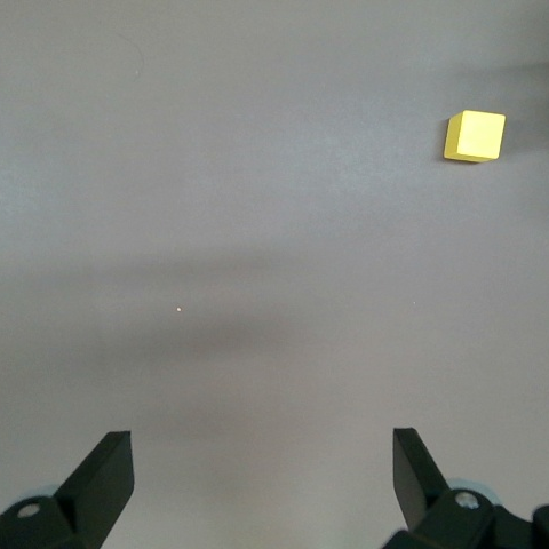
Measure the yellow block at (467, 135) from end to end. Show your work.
Actual size ≈ 6.2 cm
Opposite edges: (447, 132), (501, 140)
Apparent size = √((501 − 447)² + (140 − 132)²) = 55 px
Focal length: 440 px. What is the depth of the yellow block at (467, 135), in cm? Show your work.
Depth = focal length × actual size / apparent size = 440 × 6.2 / 55 = 49.6 cm
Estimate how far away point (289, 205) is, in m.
0.570
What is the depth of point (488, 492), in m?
0.633
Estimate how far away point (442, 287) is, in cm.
58.6
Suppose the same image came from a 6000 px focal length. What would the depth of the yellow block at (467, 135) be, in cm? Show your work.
Depth = focal length × actual size / apparent size = 6000 × 6.2 / 55 = 676.4 cm
